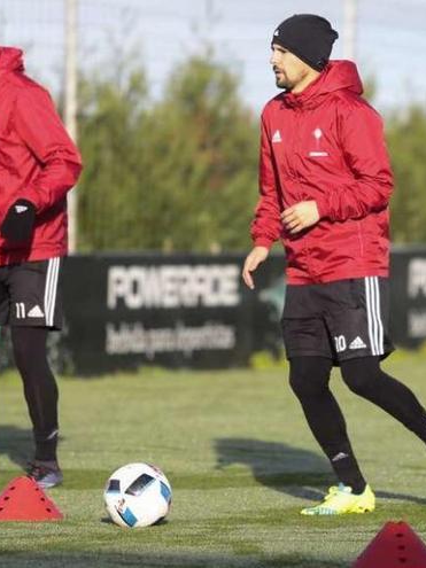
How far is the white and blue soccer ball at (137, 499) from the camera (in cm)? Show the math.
Edge pixels: (103, 495), (172, 495)
Real size ≈ 28.5 cm
Apparent size = 172 - 103 = 69 px
Focal length ≈ 3450 px
Distance = focal length × real size / apparent size = 3450 × 28.5 / 69 = 1425.0 cm
